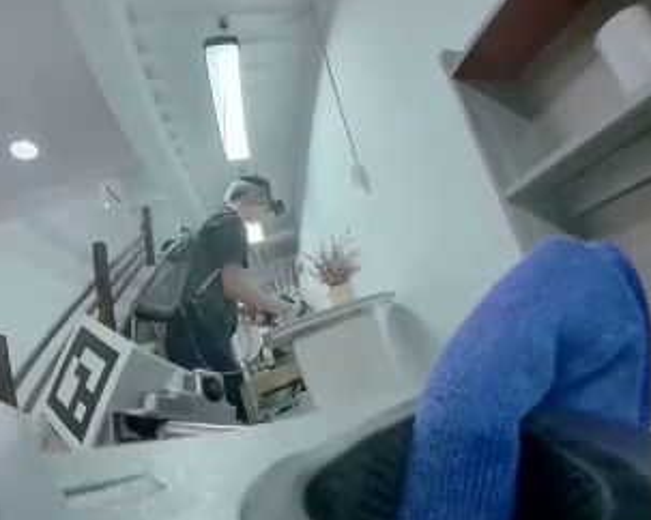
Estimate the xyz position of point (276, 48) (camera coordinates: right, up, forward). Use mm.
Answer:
(-450, 1463, 2175)

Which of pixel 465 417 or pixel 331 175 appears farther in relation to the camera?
pixel 331 175

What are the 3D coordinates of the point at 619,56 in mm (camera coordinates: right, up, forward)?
(271, 209, 192)

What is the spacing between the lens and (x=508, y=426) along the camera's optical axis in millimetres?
66

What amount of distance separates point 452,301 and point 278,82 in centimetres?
229.2

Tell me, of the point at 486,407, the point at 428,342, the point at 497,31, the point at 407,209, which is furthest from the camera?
the point at 428,342

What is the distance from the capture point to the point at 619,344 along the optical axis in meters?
0.072

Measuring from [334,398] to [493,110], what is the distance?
0.951 metres

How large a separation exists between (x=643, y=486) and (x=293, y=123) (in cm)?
322.6

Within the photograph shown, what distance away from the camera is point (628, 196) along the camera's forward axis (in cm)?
29.5

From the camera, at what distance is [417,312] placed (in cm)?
129.3

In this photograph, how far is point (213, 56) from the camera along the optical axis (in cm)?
174.8

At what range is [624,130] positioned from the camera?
22.0cm

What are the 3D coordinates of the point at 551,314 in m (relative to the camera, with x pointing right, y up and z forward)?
(0.060, -0.017, 0.074)

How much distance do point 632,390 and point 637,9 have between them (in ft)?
1.193

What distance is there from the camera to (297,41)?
7.030ft

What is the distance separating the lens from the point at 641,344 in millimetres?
71

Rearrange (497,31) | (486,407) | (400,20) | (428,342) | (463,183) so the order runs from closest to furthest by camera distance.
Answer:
1. (486,407)
2. (497,31)
3. (463,183)
4. (400,20)
5. (428,342)

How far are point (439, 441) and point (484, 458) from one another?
0.012 metres

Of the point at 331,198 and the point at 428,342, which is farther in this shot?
the point at 331,198

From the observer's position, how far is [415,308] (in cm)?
129.5

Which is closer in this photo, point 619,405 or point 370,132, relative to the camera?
point 619,405

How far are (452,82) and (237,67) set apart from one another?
71.98 inches
